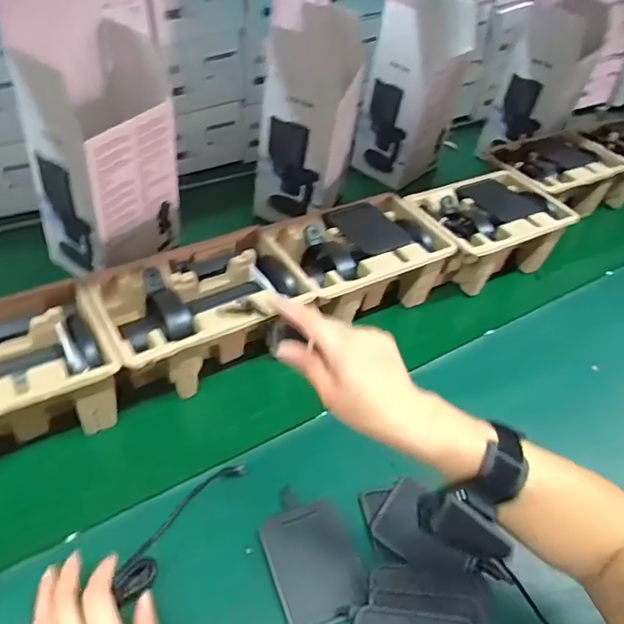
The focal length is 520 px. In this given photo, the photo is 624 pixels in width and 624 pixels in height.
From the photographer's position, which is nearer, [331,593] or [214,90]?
[331,593]

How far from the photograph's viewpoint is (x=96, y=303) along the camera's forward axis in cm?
54.1

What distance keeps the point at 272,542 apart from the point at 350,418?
0.544 feet

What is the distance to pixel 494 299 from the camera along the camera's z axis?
2.807 ft

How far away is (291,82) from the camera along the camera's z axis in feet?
2.326

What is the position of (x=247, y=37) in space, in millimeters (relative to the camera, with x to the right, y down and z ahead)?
(-106, -445, 818)

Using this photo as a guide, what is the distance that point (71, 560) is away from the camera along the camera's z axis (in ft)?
1.343

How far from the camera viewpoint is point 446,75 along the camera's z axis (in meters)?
0.865

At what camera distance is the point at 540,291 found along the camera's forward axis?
87.4 centimetres

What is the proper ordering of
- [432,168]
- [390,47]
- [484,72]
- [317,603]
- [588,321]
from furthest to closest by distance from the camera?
[484,72] > [432,168] > [390,47] > [588,321] > [317,603]

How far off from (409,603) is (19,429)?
1.321 feet

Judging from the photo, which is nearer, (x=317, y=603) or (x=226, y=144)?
(x=317, y=603)

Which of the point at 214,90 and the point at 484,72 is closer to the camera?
the point at 214,90

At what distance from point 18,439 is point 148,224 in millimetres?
321

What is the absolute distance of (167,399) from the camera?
595 millimetres

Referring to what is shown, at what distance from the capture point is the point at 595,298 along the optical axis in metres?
0.761

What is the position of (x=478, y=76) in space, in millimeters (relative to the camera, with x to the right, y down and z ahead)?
(377, -540, 1194)

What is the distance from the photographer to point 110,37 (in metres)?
0.636

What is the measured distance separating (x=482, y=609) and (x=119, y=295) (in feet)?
1.565

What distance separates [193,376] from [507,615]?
0.372 metres

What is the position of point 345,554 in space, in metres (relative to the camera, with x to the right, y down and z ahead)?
(0.029, 0.224, 0.497)

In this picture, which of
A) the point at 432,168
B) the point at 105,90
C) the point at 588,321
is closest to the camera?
the point at 105,90

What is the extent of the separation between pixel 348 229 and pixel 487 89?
2.314 feet
